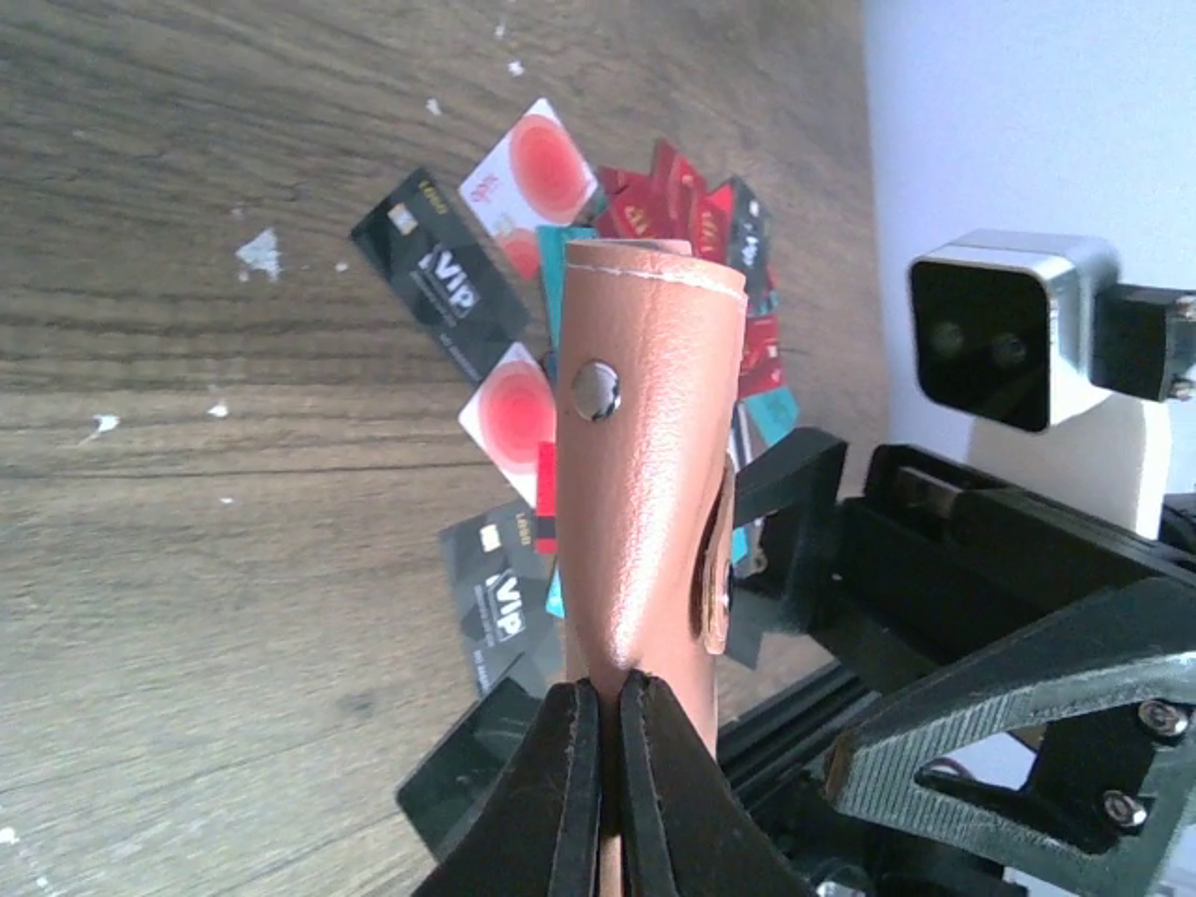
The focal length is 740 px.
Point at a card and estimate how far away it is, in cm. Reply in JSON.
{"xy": [413, 238], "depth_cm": 30.8}
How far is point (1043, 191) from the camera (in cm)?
68.0
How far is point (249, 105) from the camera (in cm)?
25.8
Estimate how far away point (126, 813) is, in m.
0.22
